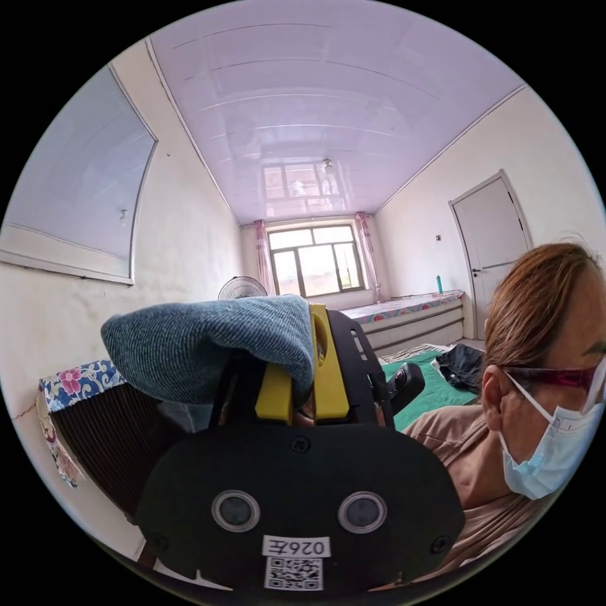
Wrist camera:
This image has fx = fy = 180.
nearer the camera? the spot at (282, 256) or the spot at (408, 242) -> The spot at (408, 242).
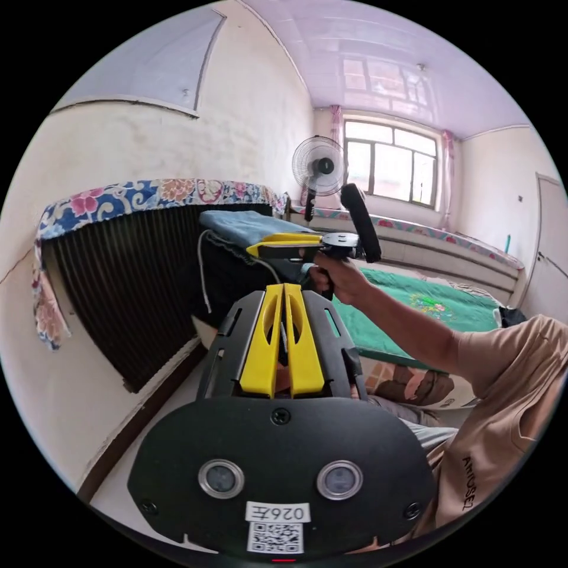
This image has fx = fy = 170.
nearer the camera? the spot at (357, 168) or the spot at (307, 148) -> The spot at (307, 148).
